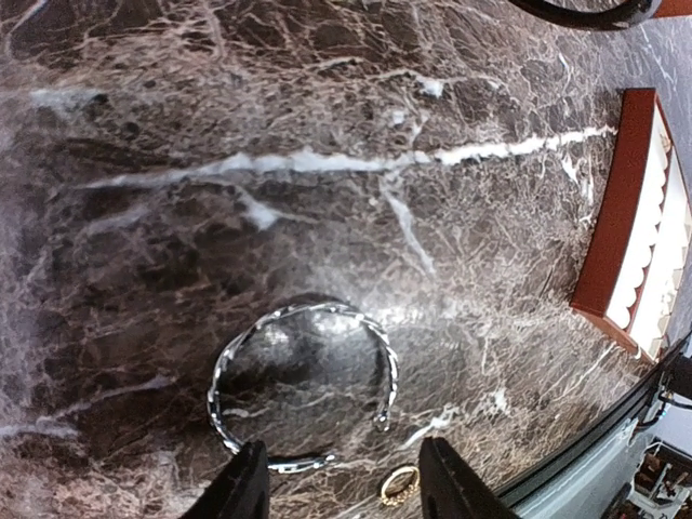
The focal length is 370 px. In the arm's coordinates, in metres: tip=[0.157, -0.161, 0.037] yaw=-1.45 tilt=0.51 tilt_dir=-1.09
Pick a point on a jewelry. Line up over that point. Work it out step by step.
Jewelry: at (292, 465)
Where the gripper would land: (305, 406)
Offset right in the picture: about -0.008 m
Offset up in the picture: about -0.025 m
Picture right, in the arm's axes = (cos(yaw), sin(yaw)) = (cos(-1.45), sin(-1.45)) = (0.121, -0.993)
Picture up, in the arm's axes = (-sin(yaw), cos(yaw)) = (0.993, 0.121)
Move = offset right * picture right + offset up * picture up = -0.008 * (0.121, -0.993) + (-0.025) * (0.993, 0.121) = (-0.026, 0.005) m
New position = tip + move = (0.157, -0.161) + (-0.026, 0.005) = (0.131, -0.156) m
Length of the move = sqrt((-0.026)^2 + 0.005^2) = 0.026 m
Already lined up (within 0.02 m)? 0.026 >= 0.02, so no
